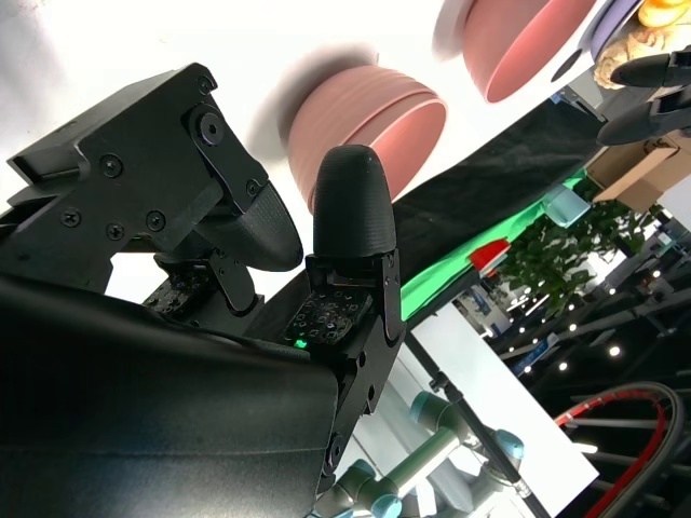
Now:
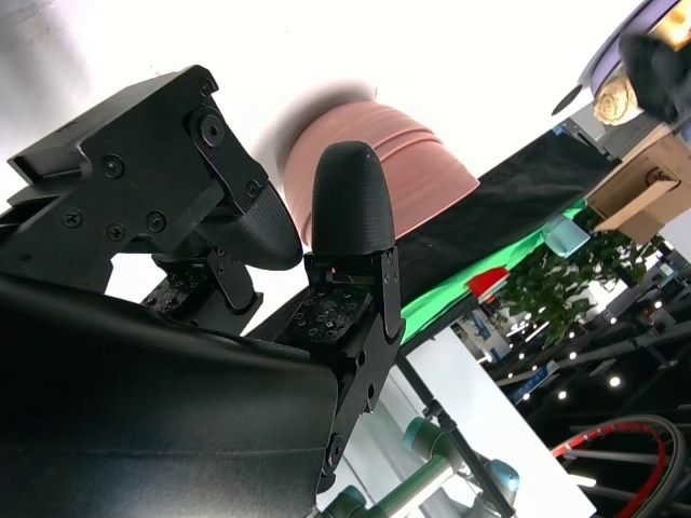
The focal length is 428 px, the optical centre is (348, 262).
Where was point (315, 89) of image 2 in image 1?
[317, 54]
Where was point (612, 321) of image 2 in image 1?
[611, 291]
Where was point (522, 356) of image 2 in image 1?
[522, 330]
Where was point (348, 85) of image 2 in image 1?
[349, 50]
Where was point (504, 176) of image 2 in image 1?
[504, 147]
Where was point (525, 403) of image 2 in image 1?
[526, 375]
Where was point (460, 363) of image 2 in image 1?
[463, 337]
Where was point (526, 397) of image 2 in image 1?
[527, 370]
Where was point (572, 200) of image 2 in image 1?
[572, 169]
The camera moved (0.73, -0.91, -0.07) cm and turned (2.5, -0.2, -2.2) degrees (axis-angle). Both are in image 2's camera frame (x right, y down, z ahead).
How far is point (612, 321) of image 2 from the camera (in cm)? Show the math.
In image 1: (611, 291)
Lens distortion: small
With the camera's turn undone = (611, 291) rotated by (-2.5, 0.2, 2.2) degrees = (613, 320)
Parallax in x = 613 - 612 = 1 px, too small to triangulate
Estimated depth ~ 439.7 cm
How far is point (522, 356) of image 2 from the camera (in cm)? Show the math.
In image 1: (522, 330)
Lens distortion: small
With the camera's turn undone = (522, 330) rotated by (-2.5, 0.2, 2.2) degrees = (522, 356)
Parallax in x = 522 - 522 = 0 px, too small to triangulate
Estimated depth ~ 472.3 cm
